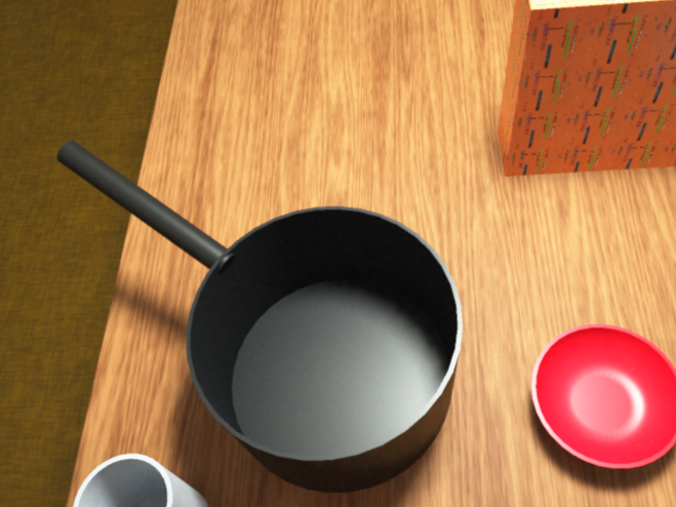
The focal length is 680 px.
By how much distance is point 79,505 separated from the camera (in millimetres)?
462

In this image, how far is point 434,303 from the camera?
563mm

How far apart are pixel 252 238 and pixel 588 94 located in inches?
12.29

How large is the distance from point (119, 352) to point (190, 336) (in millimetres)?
161

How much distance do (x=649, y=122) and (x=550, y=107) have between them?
9.8cm

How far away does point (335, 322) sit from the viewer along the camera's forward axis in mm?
610

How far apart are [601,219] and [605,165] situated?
0.194ft

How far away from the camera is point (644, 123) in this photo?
606 mm

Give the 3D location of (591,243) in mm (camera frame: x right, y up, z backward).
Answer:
(238, 9, -626)

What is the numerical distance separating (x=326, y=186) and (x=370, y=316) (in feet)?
0.518

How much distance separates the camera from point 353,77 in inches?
30.31

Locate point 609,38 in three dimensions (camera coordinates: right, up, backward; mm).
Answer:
(213, 169, -522)

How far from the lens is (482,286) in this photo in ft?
2.020

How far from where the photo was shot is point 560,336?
55.1cm

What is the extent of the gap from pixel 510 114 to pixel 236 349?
1.077ft

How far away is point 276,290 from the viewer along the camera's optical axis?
2.012 feet

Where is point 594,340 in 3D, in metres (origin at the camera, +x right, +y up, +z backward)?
(0.215, -0.073, -0.559)

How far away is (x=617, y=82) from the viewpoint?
56.3 cm
